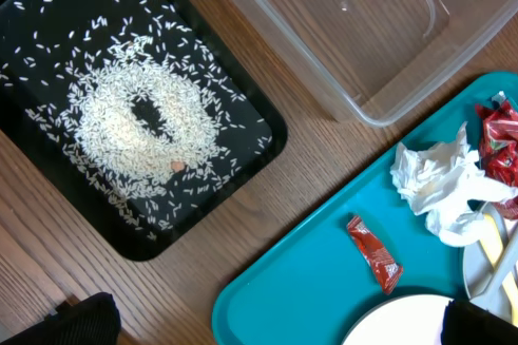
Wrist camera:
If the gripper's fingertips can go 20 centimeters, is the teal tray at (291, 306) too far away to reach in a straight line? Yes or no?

Yes.

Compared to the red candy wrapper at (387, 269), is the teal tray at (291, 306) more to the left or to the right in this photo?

Left.

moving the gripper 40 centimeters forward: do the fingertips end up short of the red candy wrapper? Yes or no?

No.

